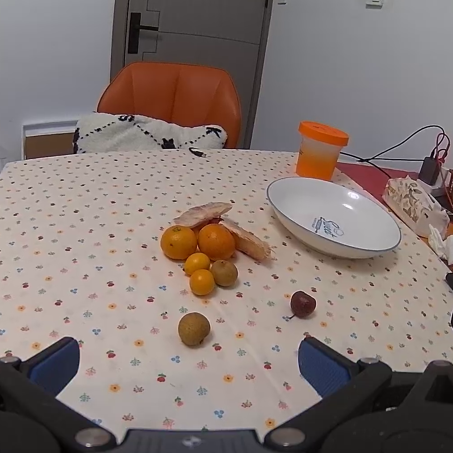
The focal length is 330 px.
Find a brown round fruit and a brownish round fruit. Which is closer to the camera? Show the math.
Brown round fruit: pixel (195, 326), depth ~ 26.3 cm
Brownish round fruit: pixel (224, 272), depth ~ 32.5 cm
Compare the depths: 26.3 < 32.5
Closer: brown round fruit
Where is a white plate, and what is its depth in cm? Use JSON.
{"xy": [331, 218], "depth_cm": 47.3}
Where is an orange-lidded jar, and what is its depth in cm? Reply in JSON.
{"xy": [321, 141], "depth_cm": 54.8}
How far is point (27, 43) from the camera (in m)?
1.255
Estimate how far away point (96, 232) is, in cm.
39.2
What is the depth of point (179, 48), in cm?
151.5
